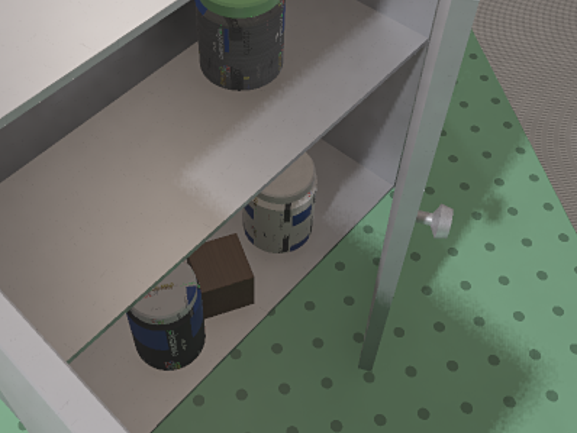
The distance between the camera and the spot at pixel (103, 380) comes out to 30.2 inches.
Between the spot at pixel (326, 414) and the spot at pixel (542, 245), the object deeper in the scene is the spot at pixel (542, 245).
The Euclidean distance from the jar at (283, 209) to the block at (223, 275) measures 3.6 inches.
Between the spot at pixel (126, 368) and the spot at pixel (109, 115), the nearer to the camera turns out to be the spot at pixel (109, 115).
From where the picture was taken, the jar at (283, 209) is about 30.8 inches away.
